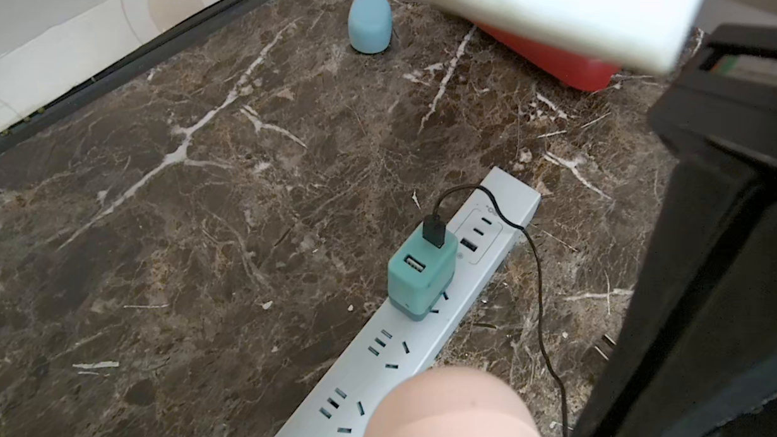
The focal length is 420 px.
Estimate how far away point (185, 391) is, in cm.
26.5
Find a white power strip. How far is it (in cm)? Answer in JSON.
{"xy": [310, 436], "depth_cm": 23.3}
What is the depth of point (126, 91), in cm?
36.5
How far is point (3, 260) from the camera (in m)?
0.289
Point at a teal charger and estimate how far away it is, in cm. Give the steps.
Pixel: (421, 272)
Opposite edges: (393, 305), (452, 232)
Span in pixels = sqrt((452 - 393)^2 + (305 - 232)^2) = 94 px
True span: about 5.4 cm
Depth = focal length * true span / span in pixels = 420 * 5.4 / 94 = 24.1 cm
